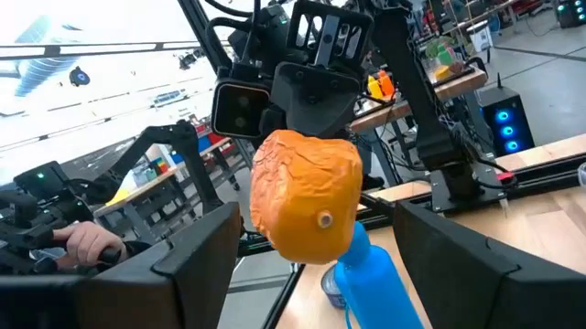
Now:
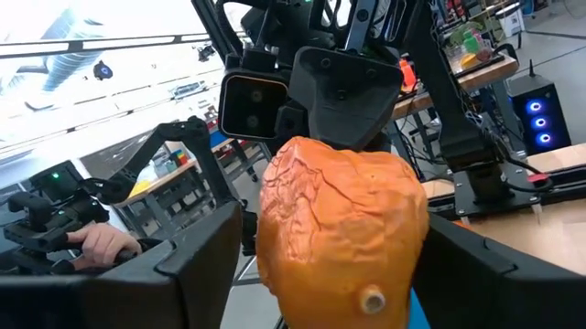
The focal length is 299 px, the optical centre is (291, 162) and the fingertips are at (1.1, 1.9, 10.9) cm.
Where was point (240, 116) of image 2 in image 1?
[229, 118]
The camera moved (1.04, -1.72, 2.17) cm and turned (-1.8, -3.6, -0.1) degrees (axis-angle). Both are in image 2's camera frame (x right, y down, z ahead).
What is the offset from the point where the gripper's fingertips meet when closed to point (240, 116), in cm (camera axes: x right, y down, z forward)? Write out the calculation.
Same point in image 1: (229, 118)
Lens distortion: small
Corrected for the turn = (229, 118) rotated by (1.8, 3.6, 0.1) degrees = (248, 109)
Disparity in x = 248 - 240 = 8 px, too small to triangulate
Estimated depth: about 20.5 cm
Right of the camera = (x - centre x) * depth / focal length = (240 - 291) * 20.5 / 299 = -3.5 cm
Down from the camera = (y - centre y) * depth / focal length = (116 - 162) * 20.5 / 299 = -3.2 cm
From the fingertips = (right, down, depth) - fingertips = (-3.5, -3.2, 20.5) - (1.1, 1.9, 10.9) = (-4.6, -5.1, 9.6) cm
Between the fingers? no
